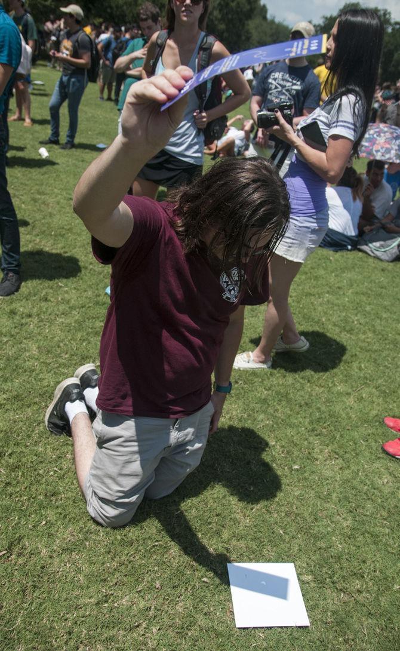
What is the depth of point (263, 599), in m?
2.156
